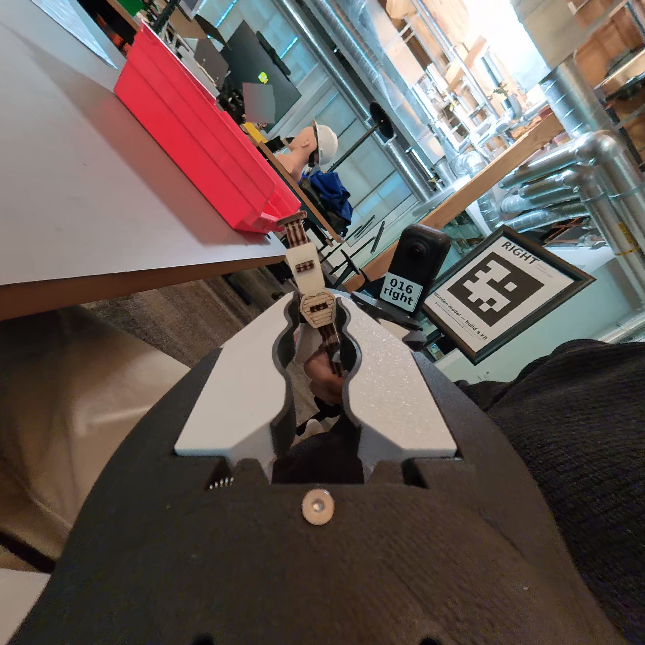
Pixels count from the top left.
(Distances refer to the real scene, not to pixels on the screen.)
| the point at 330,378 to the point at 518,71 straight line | 306.9 cm |
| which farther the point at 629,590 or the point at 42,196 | the point at 42,196 |
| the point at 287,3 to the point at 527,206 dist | 575.2 cm |
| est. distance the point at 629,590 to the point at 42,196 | 40.5 cm |
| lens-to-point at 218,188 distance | 42.6 cm |
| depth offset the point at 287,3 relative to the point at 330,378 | 473.9 cm |
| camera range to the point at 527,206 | 309.0 cm |
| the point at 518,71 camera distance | 206.5 cm |
